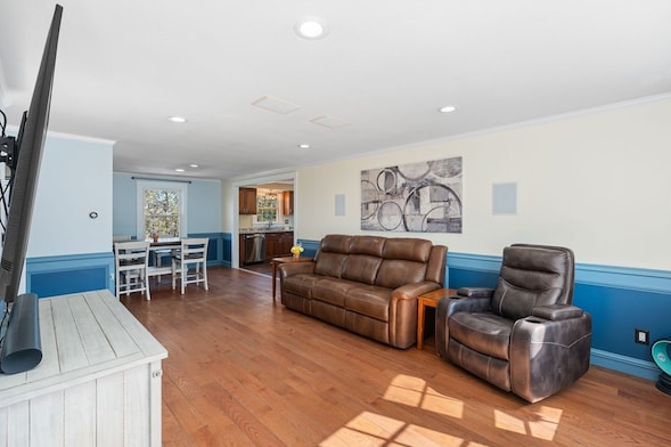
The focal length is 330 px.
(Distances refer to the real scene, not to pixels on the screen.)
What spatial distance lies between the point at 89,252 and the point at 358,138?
3468 mm

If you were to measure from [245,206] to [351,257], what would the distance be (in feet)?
15.3

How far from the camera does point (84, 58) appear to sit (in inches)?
76.7

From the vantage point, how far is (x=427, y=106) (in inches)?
111

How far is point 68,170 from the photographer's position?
374 cm

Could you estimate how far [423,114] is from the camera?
303cm

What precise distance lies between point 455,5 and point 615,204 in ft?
7.84

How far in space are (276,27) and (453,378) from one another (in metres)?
2.74

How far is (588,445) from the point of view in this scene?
1866 mm

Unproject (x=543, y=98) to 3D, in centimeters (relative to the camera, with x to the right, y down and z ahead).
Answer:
(164, -98, 263)

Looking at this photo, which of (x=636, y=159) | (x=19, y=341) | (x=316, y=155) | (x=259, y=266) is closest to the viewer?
(x=19, y=341)

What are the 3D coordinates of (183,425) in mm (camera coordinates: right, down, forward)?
(-940, 1253, 2000)

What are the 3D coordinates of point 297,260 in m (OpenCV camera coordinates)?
(-0.58, 0.58, 5.05)

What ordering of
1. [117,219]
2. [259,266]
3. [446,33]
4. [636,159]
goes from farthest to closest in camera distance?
1. [259,266]
2. [117,219]
3. [636,159]
4. [446,33]

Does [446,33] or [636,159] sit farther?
[636,159]

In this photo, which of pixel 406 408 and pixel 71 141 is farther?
pixel 71 141

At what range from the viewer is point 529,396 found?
2220mm

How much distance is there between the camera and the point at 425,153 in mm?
4125

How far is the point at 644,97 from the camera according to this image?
260cm

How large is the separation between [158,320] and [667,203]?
5.15 m

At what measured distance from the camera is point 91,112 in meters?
2.92

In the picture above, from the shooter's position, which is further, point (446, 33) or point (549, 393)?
point (549, 393)

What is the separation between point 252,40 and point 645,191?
3.15m
